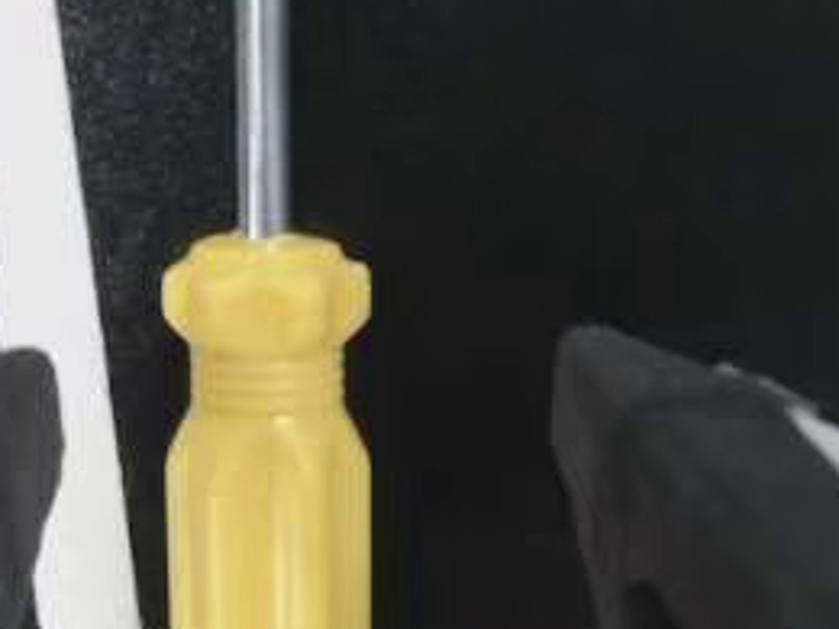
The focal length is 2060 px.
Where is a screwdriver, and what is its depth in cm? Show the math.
Location: (262, 301)
Opposite edges: (166, 305), (369, 304)
Apparent size = sqrt((369 - 166)**2 + (305 - 304)**2) = 203 px
True size ~ 1.8 cm
Distance from the camera = focal length * true size / apparent size = 2060 * 1.8 / 203 = 18.3 cm
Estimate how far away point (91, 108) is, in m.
0.182
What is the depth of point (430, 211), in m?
0.182
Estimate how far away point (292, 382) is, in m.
0.173
